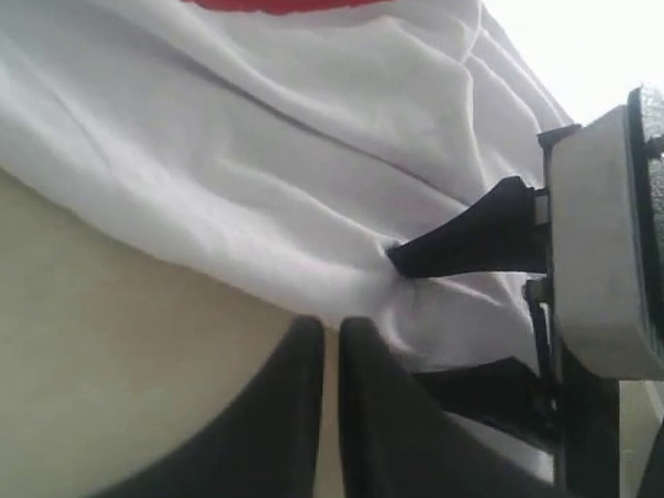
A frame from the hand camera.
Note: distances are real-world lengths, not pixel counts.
distance from the point at (474, 302) to the point at (304, 282) is roughly 8.8 centimetres
Comparing the point at (208, 179) and the point at (474, 302), the more distant object is the point at (474, 302).
The depth of the point at (158, 476) is 6.3 centimetres.
Of the two, the point at (663, 412) and the point at (304, 282), the one nearest the camera is the point at (304, 282).
The point at (263, 186) lies at roughly 24.6 centimetres from the camera.
Taking depth into account, the point at (158, 476) and the point at (263, 186) are 19.0 centimetres apart.
The distance between the lens and the point at (309, 238) is 25.7 centimetres.
